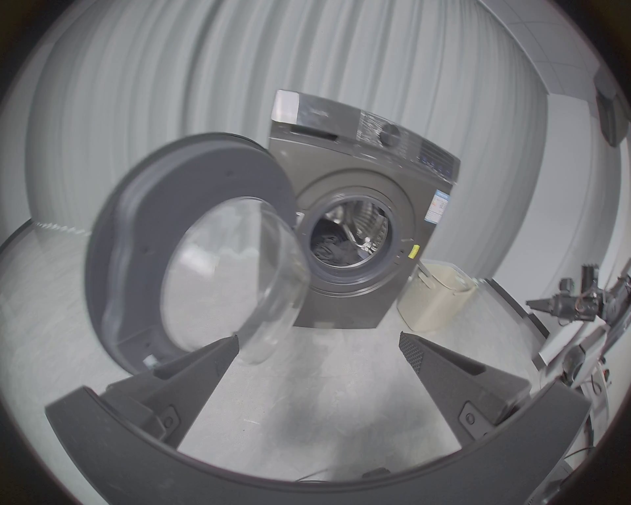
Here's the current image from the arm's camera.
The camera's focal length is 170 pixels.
For the spot at pixel (258, 197) versus the spot at pixel (366, 271), closer to the camera is the spot at pixel (258, 197).
The Euclidean distance from the spot at pixel (185, 207) to the spot at pixel (366, 271) measures 0.59 metres.
Weighing the spot at pixel (185, 207) against the spot at pixel (413, 321) for camera distance, the nearer is the spot at pixel (185, 207).
The vector from the spot at pixel (464, 320) to the spot at pixel (214, 108) has a length of 2.13 metres.
The depth at the spot at pixel (464, 320) is 1.00 metres.
The spot at pixel (174, 296) lies at roughly 0.16 metres from the camera.
Looking through the camera, the spot at pixel (214, 108) is about 0.64 metres away.
